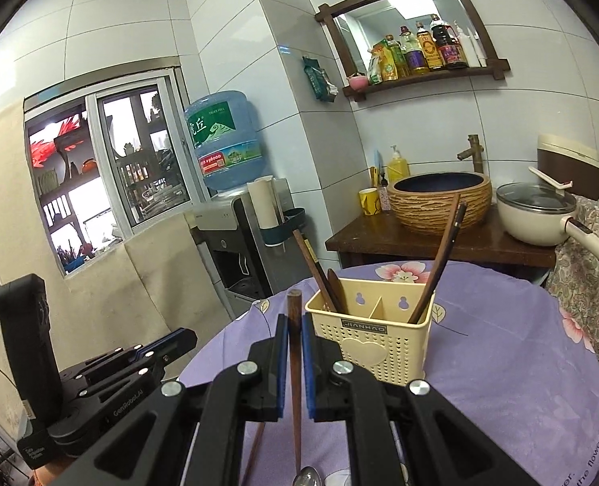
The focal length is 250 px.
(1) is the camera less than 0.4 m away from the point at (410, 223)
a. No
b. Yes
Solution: a
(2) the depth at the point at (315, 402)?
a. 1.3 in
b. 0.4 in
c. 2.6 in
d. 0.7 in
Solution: c
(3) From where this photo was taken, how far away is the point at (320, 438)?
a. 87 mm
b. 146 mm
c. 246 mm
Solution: c
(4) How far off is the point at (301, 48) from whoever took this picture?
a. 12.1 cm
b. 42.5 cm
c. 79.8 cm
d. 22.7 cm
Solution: c
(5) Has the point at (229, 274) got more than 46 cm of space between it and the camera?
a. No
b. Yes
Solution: b
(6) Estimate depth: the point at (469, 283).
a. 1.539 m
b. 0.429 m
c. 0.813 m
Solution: b
